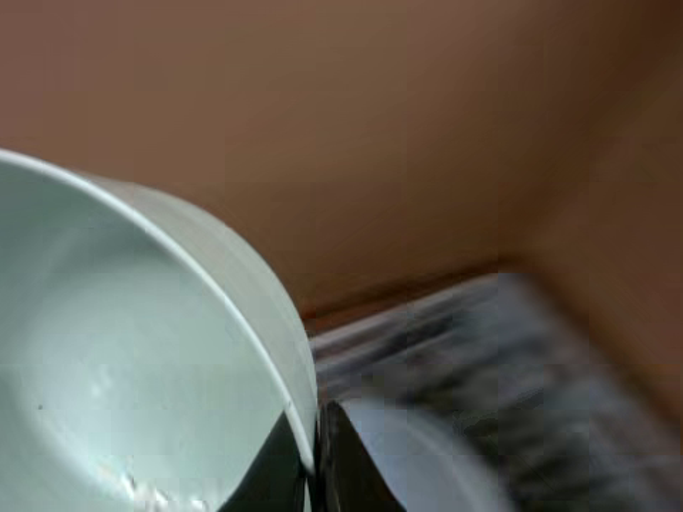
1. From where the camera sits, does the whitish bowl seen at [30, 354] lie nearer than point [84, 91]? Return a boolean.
True
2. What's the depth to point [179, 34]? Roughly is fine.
Depth: 0.24 metres.
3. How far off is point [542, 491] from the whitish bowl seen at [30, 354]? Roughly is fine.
Best guess: 0.44 metres.
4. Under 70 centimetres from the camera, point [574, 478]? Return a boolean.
True
